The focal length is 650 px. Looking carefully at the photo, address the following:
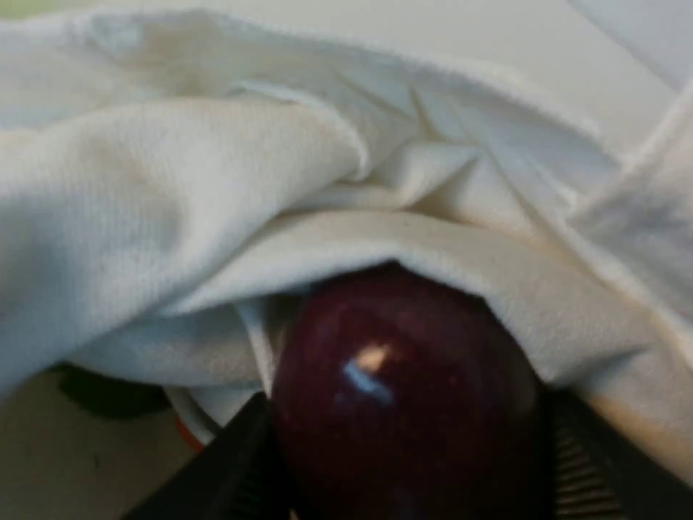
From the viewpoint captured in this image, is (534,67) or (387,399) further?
(534,67)

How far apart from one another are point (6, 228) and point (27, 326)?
0.050ft

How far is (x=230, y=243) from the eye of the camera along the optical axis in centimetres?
10.1

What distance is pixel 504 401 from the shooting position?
0.296 feet

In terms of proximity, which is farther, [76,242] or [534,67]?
[534,67]

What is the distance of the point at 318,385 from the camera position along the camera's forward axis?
0.303 ft

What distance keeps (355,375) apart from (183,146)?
45 mm

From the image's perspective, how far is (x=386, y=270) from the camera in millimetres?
99

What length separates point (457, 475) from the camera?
8.8cm

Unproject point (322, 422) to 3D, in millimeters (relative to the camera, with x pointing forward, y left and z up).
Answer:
(92, 3, -23)

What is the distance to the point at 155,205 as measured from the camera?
10.0 centimetres

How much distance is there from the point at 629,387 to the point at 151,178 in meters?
0.081

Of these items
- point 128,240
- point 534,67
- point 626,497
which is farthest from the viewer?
point 534,67

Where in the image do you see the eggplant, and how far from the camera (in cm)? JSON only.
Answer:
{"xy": [406, 391], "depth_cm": 8.8}

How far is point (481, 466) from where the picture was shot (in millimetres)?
88

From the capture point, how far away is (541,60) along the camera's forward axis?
0.590ft

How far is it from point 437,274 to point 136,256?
0.045 m

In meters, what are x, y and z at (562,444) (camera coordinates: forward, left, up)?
(0.090, -0.030, -0.026)

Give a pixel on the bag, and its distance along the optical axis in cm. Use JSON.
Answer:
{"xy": [132, 201], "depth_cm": 9.8}
